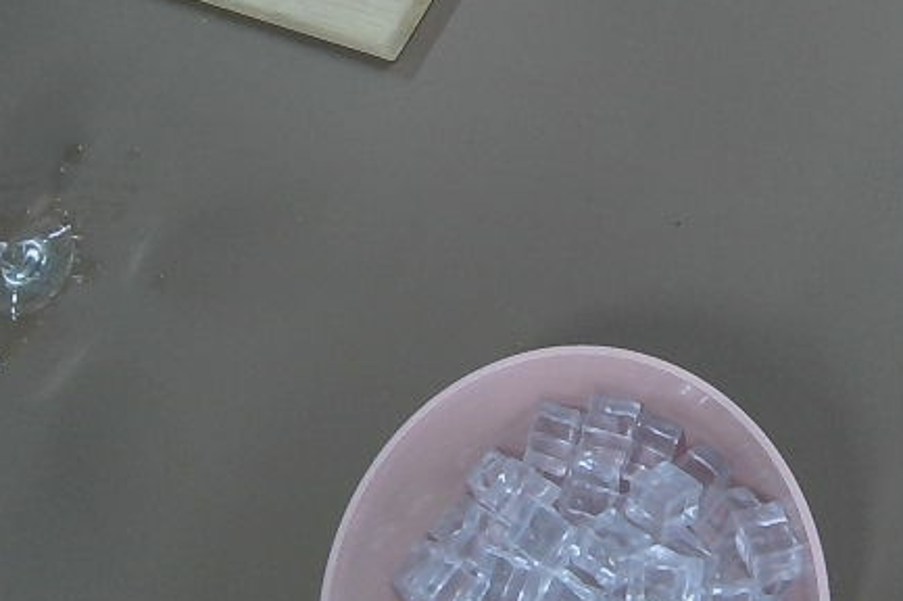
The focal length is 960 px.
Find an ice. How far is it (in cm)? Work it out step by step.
Pixel: (662, 574)
Edges: (629, 571), (700, 596)
Apparent span = √((700 - 629)² + (596 - 571)²) = 75 px
Physical span ≈ 2.9 cm
Distance from the camera = focal length · physical span / apparent span = 960 · 2.9 / 75 = 37.1 cm
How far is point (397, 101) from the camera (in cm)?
60.7
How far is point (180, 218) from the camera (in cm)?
62.5
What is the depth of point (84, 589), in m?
0.538
